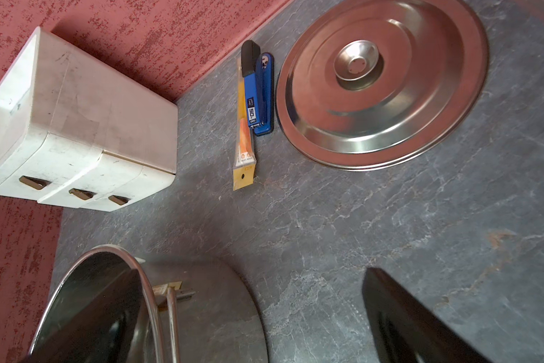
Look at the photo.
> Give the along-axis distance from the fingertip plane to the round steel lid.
248 millimeters
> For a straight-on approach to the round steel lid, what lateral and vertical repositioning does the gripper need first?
right: 166 millimeters, up: 18 millimeters
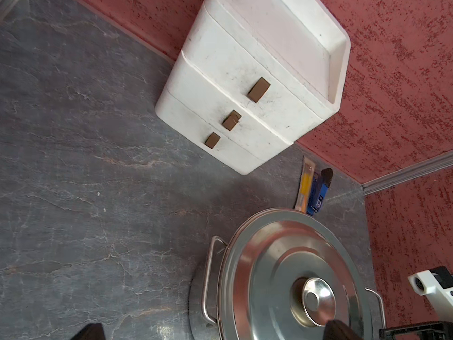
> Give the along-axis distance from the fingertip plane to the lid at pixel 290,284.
184 millimeters
